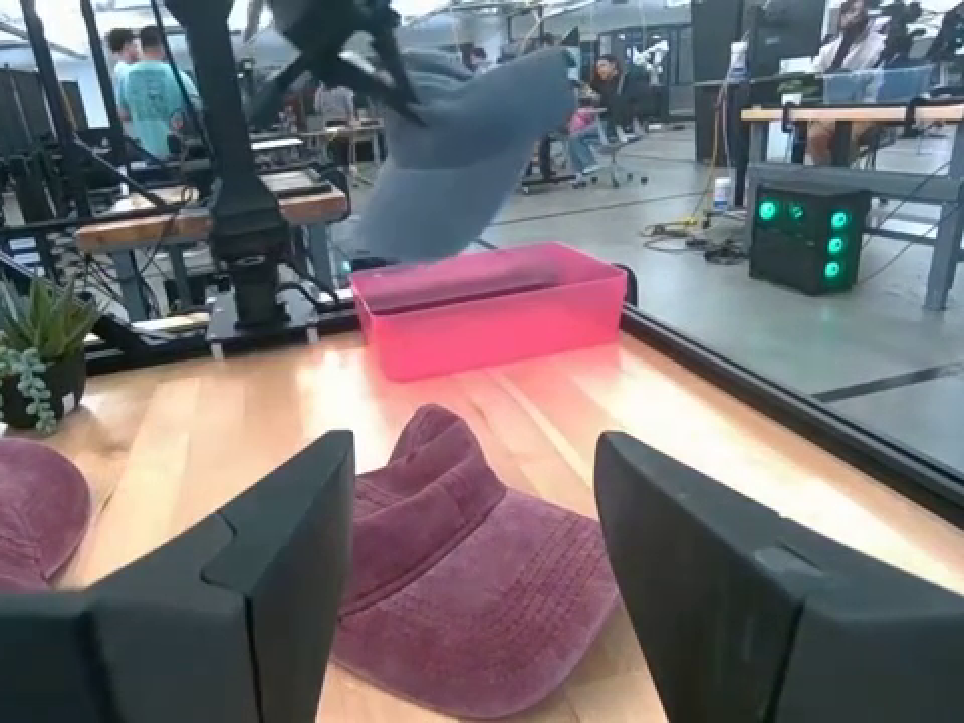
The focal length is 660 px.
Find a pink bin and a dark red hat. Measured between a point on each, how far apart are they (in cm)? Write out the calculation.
Pink bin: pixel (495, 308), depth: about 59.0 cm
Dark red hat: pixel (483, 593), depth: about 29.4 cm
Difference across the image: about 15.9 cm
Depth difference = 59.0 - 29.4 = 29.6 cm
Distance = sqrt(difference across the image^2 + depth difference^2) = sqrt(15.9^2 + 29.6^2) = 33.6 cm
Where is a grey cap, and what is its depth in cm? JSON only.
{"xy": [450, 171], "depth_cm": 49.6}
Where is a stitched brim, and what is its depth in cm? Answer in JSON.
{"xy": [472, 641], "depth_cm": 28.3}
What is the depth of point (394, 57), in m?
0.463
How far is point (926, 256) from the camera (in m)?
3.057
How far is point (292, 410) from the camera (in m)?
0.569
